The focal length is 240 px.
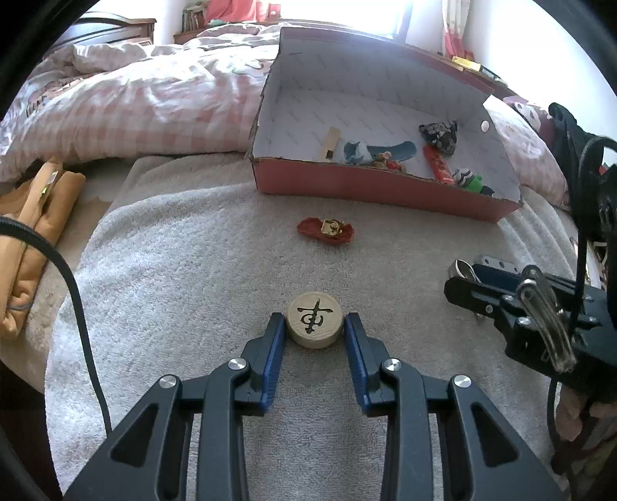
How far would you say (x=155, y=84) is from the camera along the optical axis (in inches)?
7.60

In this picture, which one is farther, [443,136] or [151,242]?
[443,136]

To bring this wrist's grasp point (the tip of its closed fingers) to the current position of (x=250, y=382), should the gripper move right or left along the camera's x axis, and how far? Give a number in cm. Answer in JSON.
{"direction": "left", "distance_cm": 2.2}

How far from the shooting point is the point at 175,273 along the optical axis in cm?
14.1

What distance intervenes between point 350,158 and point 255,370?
0.19 metres

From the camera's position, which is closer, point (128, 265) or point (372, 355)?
point (372, 355)

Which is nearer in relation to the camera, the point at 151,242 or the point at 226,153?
the point at 151,242

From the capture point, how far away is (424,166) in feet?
0.75

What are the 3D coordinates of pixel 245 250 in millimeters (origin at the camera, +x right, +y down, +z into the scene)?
(-48, -6, 160)

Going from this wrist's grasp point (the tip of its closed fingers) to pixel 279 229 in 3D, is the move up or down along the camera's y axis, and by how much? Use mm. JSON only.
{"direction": "up", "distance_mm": 57}

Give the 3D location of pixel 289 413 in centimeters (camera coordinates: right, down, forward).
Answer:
(-1.2, 7.7, 9.9)

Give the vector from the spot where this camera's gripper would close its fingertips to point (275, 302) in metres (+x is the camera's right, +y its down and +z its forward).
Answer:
(-0.022, -0.008, 0.008)

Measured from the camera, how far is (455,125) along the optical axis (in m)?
0.21

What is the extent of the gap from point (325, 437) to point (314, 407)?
1.8cm

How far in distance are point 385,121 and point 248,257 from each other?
22.7 cm

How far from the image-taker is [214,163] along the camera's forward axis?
0.23 metres

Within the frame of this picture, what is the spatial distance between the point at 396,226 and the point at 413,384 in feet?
0.48

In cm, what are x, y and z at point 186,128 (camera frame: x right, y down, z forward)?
(-14.0, -14.4, 20.4)

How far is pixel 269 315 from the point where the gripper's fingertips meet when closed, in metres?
0.03

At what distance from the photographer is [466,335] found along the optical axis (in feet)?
0.44

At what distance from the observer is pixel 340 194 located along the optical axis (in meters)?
0.19

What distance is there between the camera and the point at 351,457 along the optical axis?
8.6cm

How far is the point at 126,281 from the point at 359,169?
18.9cm

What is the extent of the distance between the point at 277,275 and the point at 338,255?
0.148ft

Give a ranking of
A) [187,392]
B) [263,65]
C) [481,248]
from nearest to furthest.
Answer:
1. [187,392]
2. [481,248]
3. [263,65]

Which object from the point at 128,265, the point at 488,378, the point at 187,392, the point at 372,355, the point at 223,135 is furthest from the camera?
the point at 223,135

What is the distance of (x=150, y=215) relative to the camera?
0.550 feet
